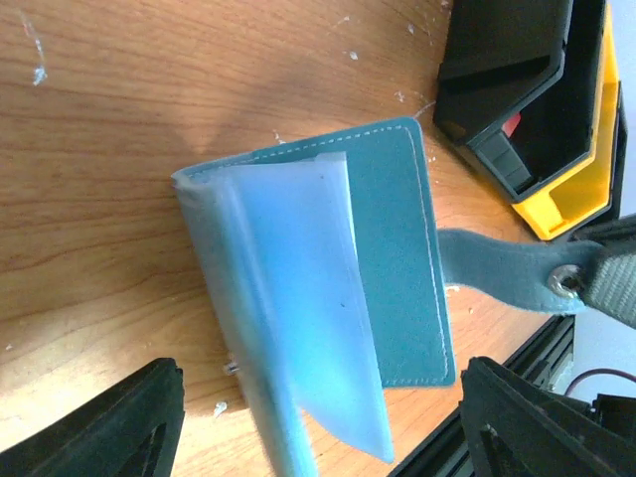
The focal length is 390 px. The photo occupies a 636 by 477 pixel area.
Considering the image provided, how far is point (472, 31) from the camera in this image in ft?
0.875

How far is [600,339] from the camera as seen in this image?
2.217ft

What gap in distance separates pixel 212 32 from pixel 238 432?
15.9 centimetres

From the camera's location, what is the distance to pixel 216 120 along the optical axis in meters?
0.147

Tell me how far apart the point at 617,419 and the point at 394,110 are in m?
0.411

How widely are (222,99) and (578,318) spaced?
2.546ft

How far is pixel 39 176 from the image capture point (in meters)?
0.107

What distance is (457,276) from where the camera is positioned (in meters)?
0.124

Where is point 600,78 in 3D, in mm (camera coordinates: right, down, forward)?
(232, -131, 312)

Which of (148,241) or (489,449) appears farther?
(148,241)

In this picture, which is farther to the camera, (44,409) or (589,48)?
(589,48)

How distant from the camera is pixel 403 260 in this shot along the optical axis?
128 mm

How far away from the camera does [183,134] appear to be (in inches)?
5.41

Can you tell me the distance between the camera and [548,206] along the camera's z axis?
0.353 m

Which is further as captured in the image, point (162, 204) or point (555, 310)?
point (162, 204)

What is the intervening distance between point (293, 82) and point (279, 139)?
2.8cm

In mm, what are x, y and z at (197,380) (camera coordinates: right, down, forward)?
(-44, 53, 146)
